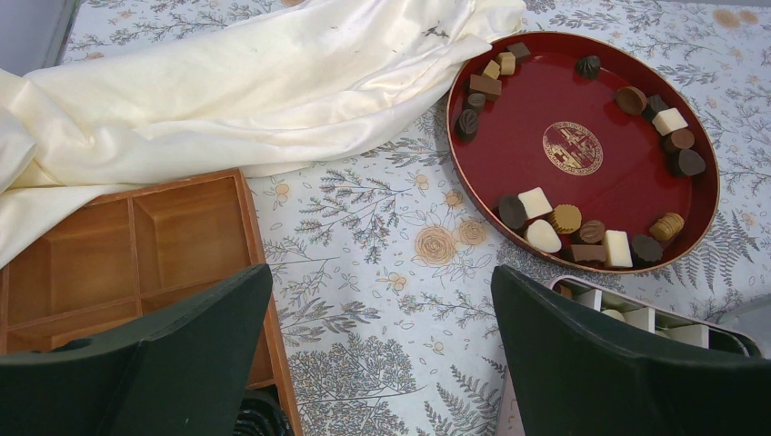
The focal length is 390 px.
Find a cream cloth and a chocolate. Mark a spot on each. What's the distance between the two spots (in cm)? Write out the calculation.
Cream cloth: at (274, 94), depth ≈ 38.3 cm
Chocolate: at (630, 97), depth ≈ 45.3 cm
Offset across the image ≈ 39.7 cm
Depth offset = 45.3 - 38.3 = 7.0 cm
Straight-line distance = sqrt(offset across the image^2 + depth offset^2) = sqrt(39.7^2 + 7.0^2) = 40.3 cm
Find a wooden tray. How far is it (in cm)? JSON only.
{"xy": [165, 238], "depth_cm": 34.4}
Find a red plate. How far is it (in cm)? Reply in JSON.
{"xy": [614, 179], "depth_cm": 42.3}
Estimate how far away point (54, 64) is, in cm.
40.6
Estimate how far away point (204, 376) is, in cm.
9.5
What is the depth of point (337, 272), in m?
0.353
